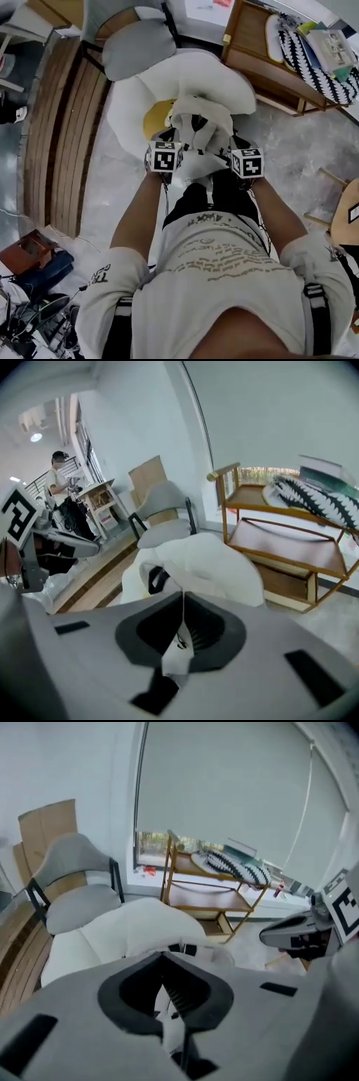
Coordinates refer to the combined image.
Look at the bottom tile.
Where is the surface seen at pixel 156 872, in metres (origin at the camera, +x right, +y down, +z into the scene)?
(-0.217, -0.279, 1.020)

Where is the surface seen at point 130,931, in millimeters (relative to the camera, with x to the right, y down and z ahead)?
(-241, 154, 519)

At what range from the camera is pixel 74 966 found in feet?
1.051

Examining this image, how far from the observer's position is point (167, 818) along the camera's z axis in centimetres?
73.3

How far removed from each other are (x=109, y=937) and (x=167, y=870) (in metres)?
0.581

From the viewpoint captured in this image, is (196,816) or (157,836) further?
(157,836)

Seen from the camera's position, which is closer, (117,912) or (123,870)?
(117,912)

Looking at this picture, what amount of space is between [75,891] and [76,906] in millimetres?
184

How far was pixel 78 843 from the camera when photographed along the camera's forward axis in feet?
1.636

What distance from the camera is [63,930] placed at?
1.136ft

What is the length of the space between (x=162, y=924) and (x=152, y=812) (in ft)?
2.619

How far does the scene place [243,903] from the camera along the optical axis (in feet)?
2.692

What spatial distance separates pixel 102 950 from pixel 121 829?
0.706 metres

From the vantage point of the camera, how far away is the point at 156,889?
872 mm

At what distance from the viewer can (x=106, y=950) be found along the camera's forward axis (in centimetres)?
46.5

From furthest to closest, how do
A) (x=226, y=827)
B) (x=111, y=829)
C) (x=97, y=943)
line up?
(x=226, y=827) > (x=111, y=829) > (x=97, y=943)

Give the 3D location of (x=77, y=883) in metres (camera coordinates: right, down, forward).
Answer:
(-0.825, -0.148, 0.680)

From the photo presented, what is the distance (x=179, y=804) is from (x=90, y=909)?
3.040 feet

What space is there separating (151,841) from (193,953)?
3.322ft

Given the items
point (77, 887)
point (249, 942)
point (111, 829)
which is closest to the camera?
point (111, 829)

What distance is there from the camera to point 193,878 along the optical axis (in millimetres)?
1089

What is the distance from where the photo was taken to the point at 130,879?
830mm

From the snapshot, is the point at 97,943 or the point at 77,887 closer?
the point at 97,943
